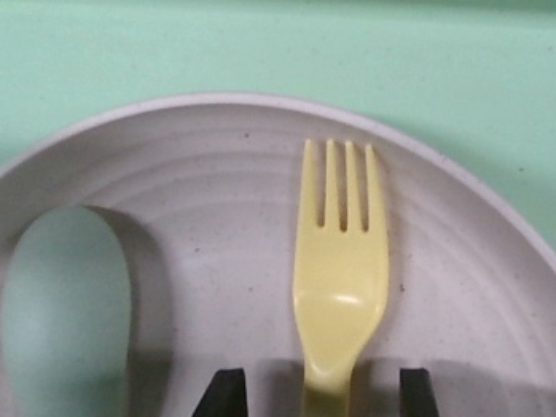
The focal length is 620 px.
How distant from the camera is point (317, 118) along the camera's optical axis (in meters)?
0.14

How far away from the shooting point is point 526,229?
0.429ft

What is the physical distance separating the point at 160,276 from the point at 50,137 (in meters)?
0.05

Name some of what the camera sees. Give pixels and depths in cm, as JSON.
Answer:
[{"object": "plate", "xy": [486, 271], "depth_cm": 15.0}, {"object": "pale-yellow fork", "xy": [340, 271], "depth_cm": 15.5}, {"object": "grey-green spoon", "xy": [74, 319], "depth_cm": 16.7}]

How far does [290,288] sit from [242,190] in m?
0.03

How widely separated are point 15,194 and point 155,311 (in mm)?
47

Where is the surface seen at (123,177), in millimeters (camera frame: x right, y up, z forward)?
(-40, 8, 170)

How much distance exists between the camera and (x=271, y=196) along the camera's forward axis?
16.6cm

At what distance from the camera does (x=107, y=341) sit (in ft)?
0.56

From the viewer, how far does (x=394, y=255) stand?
0.521 feet

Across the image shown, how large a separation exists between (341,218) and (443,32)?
0.06m

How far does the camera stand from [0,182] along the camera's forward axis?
0.16 metres

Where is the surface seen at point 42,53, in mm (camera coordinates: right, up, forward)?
(-68, 45, 187)

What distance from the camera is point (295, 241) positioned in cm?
16.6

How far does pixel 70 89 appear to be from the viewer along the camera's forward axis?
186 mm
